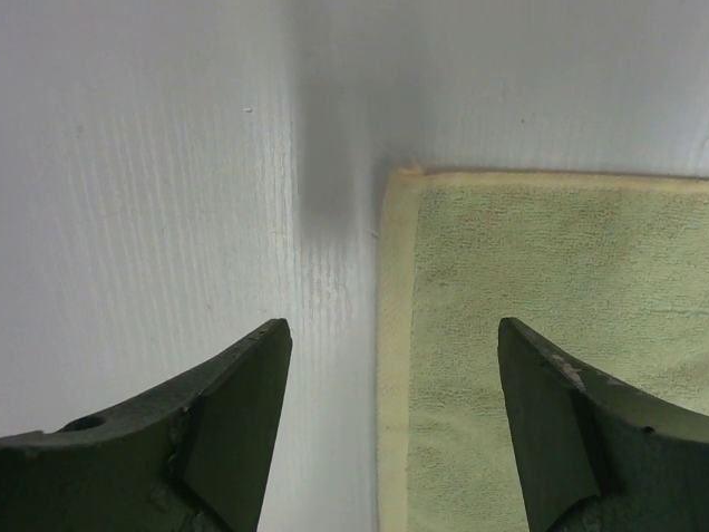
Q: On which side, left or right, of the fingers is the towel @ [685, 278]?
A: Right
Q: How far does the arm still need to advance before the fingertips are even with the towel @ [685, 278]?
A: 38 millimetres
